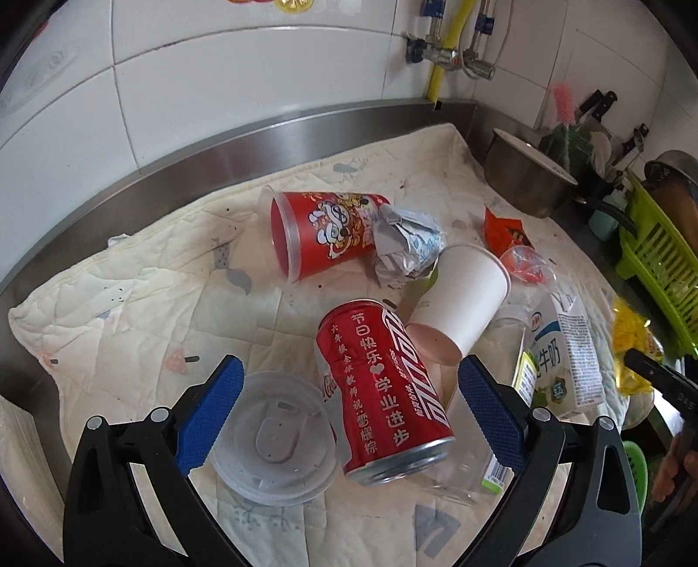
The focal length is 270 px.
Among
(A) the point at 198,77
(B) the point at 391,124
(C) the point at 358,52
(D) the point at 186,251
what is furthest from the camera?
(B) the point at 391,124

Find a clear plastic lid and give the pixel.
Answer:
(273,449)

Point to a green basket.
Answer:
[635, 471]

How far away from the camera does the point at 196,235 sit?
0.733ft

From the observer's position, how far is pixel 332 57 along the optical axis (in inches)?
9.05

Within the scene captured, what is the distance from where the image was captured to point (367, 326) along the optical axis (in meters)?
0.158

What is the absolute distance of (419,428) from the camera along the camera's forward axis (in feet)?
0.367

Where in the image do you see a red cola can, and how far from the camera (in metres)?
(384,393), 0.126 metres

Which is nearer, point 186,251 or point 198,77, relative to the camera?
point 198,77

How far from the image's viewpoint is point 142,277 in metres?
0.198

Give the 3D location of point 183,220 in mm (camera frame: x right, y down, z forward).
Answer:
(-152, -55, 204)

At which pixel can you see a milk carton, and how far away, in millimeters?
(567,353), 154 millimeters

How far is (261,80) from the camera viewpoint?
7.95 inches

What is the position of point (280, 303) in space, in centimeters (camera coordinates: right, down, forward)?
(-6.4, 2.0, 23.5)

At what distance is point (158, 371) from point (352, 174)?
321mm

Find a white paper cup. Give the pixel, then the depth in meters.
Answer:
[463, 297], 0.188 meters

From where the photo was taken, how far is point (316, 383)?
19.5 cm

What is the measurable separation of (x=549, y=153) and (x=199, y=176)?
25.45 inches

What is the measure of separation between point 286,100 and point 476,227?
289 millimetres

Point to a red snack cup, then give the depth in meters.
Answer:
(327, 231), 0.207 meters

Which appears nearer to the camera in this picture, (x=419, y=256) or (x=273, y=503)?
(x=273, y=503)

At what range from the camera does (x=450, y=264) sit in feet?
0.682

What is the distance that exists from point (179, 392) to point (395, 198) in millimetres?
340
